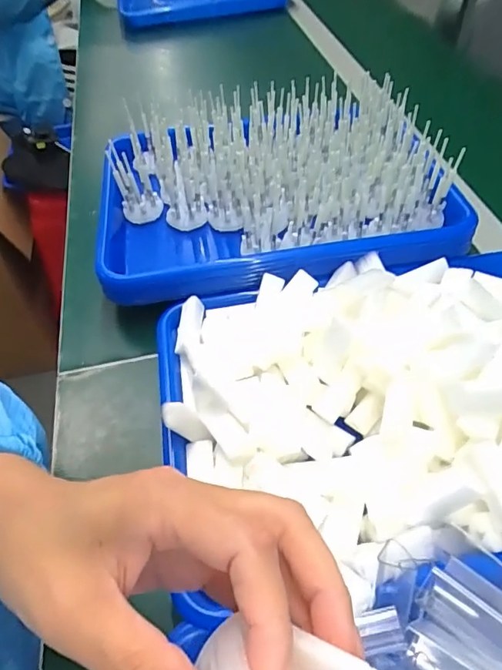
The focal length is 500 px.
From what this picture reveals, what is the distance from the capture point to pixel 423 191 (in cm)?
45.6

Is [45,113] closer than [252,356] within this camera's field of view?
No

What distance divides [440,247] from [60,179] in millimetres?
865

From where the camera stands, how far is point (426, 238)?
426 mm

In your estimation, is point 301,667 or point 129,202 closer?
point 301,667

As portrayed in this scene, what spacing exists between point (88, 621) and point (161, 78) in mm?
927

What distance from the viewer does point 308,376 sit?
0.35 metres

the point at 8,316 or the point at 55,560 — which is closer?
the point at 55,560

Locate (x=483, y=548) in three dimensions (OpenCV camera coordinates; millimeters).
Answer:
(124, 115, 268)

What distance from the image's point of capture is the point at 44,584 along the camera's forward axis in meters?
0.17

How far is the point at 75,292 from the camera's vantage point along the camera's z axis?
0.47 m

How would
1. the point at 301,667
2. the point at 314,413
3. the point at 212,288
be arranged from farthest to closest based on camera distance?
the point at 212,288, the point at 314,413, the point at 301,667

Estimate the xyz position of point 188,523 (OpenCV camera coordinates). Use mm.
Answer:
(-21, 63, 168)

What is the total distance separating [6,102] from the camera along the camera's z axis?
130.5cm

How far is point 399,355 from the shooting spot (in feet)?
1.04

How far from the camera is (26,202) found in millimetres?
1067

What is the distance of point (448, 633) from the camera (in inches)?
8.85

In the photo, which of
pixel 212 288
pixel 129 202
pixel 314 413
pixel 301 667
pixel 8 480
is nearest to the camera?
pixel 301 667

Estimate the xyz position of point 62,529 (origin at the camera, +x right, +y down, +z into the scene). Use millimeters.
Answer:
(-68, 70, 179)

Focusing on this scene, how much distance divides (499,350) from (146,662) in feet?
0.85

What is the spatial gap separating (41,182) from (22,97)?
16.50 inches

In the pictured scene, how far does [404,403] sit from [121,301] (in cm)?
24.2

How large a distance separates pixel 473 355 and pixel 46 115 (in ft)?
4.36
